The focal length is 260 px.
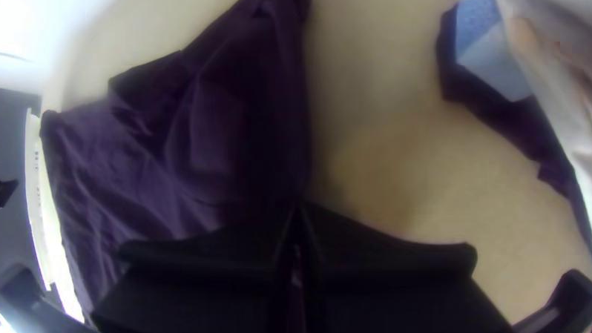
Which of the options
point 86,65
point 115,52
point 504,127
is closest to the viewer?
point 504,127

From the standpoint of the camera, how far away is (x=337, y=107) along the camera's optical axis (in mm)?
124

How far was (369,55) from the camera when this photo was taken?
11.7 centimetres

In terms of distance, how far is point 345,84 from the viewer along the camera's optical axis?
122 mm

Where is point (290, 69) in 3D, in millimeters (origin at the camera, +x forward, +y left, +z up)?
(122, 3, 49)

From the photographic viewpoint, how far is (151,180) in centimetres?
17.1

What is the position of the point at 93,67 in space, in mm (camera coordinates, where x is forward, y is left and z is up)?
(239, 271, 123)

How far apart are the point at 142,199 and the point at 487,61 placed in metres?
0.236

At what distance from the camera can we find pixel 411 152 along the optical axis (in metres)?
0.111

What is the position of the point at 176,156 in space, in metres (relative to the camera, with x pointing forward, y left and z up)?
(0.156, 0.079, 0.005)

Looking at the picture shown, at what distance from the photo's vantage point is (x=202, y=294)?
0.041 m

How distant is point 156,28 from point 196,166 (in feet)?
0.480

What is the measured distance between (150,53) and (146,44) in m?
0.018

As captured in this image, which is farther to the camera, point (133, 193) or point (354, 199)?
point (133, 193)

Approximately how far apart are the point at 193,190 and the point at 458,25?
0.166m

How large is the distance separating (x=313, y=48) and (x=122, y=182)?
0.190 m

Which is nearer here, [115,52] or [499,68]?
[499,68]

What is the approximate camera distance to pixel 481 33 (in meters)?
0.071

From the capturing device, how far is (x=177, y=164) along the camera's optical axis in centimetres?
15.6

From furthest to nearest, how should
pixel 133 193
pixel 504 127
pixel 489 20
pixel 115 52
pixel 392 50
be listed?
pixel 115 52 > pixel 133 193 > pixel 392 50 > pixel 504 127 > pixel 489 20

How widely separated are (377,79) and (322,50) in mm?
34

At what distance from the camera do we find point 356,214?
12.2 cm

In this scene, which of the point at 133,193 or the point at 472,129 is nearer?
the point at 472,129
